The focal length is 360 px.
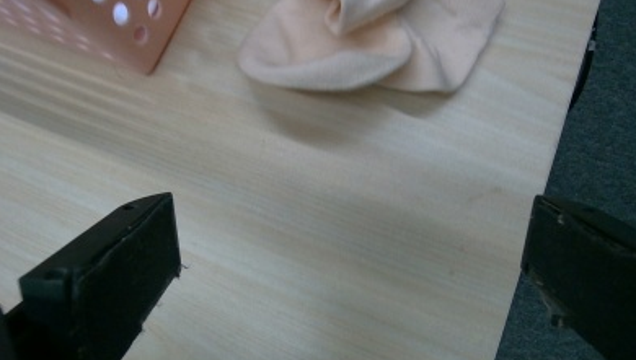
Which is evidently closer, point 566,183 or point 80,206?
point 80,206

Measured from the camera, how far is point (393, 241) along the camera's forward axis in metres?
0.17

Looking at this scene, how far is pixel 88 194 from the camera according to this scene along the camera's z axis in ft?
0.60

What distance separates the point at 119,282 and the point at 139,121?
5.68 inches

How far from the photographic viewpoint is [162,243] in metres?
0.08

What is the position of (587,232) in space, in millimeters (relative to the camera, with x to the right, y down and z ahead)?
(52, 10, 68)

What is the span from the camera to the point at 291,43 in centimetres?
18.4

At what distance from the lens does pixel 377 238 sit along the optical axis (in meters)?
0.17

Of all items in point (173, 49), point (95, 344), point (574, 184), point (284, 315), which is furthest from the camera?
point (574, 184)

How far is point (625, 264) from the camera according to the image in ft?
0.20

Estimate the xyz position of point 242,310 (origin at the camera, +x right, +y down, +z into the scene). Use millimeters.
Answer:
(-36, 62, 166)

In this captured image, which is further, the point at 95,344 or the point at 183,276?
the point at 183,276

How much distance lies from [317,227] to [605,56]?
0.95m

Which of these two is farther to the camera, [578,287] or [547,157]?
[547,157]

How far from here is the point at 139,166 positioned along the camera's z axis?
18.3cm

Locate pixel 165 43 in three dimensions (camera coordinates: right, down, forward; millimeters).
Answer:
(-82, -73, 189)

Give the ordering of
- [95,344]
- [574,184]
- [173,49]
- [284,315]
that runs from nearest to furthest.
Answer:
1. [95,344]
2. [284,315]
3. [173,49]
4. [574,184]

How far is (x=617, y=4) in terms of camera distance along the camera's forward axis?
81.6 centimetres

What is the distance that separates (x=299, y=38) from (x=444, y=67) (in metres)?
0.07

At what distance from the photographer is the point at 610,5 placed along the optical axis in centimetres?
81.7

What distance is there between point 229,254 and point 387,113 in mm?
104

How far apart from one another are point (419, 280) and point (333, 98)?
0.10 m

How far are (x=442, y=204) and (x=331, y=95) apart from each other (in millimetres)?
76
